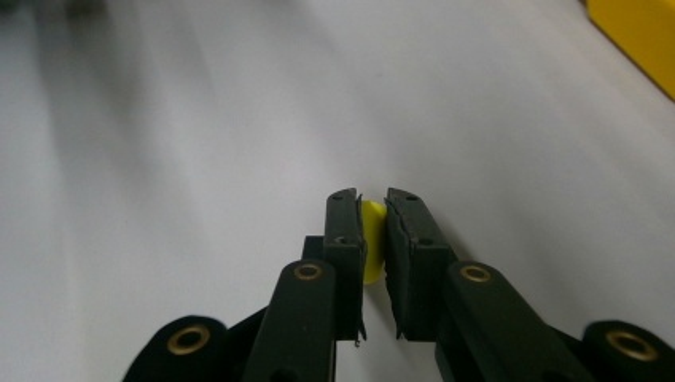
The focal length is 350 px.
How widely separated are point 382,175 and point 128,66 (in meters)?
0.135

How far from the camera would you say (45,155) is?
0.151 meters

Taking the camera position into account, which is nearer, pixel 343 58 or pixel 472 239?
pixel 472 239

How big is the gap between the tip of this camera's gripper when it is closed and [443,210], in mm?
30

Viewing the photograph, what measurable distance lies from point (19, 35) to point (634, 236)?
0.290 metres

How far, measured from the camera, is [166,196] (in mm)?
137

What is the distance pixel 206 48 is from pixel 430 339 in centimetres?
15.8

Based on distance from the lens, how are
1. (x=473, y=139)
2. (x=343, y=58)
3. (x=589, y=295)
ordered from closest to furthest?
(x=589, y=295) < (x=473, y=139) < (x=343, y=58)

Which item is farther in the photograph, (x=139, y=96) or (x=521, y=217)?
(x=139, y=96)

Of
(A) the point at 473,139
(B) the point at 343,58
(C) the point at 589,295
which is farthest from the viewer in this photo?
(B) the point at 343,58

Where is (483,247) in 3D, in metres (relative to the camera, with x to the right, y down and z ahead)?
(0.049, 0.019, 0.116)

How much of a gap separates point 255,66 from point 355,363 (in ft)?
0.421

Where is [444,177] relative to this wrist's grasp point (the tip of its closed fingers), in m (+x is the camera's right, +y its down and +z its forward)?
(0.031, -0.012, 0.014)

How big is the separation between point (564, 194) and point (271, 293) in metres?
0.107

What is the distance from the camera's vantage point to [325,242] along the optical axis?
2.95 inches

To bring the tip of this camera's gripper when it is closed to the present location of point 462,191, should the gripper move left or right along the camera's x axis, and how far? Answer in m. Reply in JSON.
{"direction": "right", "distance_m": 0.036}

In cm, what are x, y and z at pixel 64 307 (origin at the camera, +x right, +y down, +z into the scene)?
(-9.9, 4.2, 12.4)

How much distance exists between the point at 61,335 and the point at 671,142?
0.226 meters

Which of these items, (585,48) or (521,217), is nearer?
(521,217)

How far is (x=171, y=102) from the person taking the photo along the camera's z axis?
0.154 m

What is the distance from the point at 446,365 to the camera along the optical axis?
0.226 ft

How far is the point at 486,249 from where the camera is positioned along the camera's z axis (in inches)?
4.55

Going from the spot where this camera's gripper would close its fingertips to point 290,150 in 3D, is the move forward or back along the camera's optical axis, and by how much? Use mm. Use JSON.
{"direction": "forward", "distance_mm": 26}

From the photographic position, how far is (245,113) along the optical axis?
0.147 metres

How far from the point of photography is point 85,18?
7.14 inches

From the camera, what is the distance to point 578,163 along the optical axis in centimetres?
12.3

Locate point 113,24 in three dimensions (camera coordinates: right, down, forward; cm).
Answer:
(-11.5, -8.6, 17.7)
